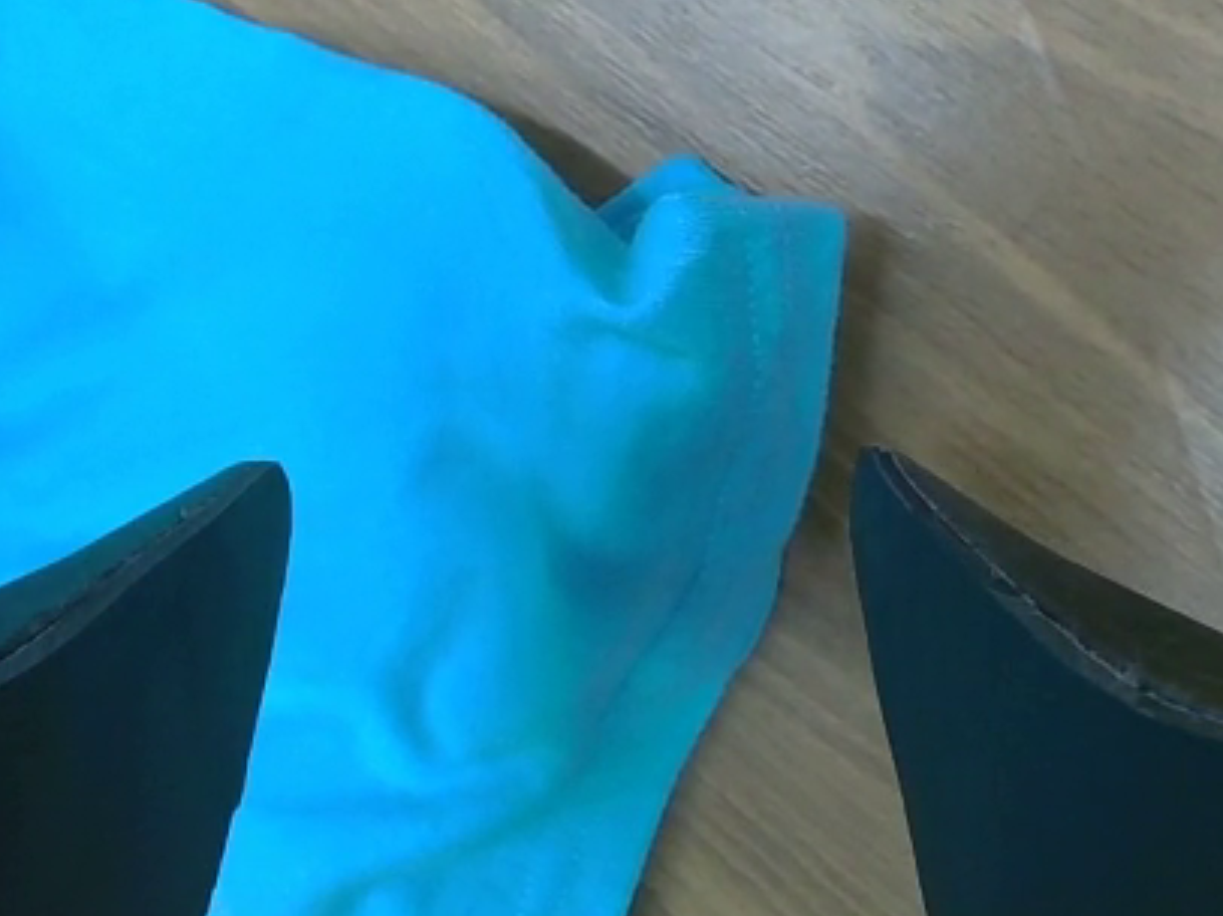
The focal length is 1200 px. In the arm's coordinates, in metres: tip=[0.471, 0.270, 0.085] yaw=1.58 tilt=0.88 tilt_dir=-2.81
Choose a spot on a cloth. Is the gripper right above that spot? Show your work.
Cloth: pixel (76, 245)
Where the gripper would land: (633, 456)
Error right in the picture ≈ -0.120 m
Error up in the picture ≈ 0.033 m
Picture right, in the arm's axes = (cos(yaw), sin(yaw)) = (cos(1.58), sin(1.58)) = (-0.009, 1.000)
Picture up, in the arm's axes = (-sin(yaw), cos(yaw)) = (-1.000, -0.009)
Move = error right × picture right + error up × picture up = -0.120 × (-0.009, 1.000) + 0.033 × (-1.000, -0.009) = (-0.032, -0.120) m
New position = tip + move = (0.471, 0.270) + (-0.032, -0.120) = (0.439, 0.150) m
Length of the move = √((-0.032)² + (-0.120)²) = 0.124 m
Lined up (within 0.02 m)? 0.124 ≥ 0.02, so no
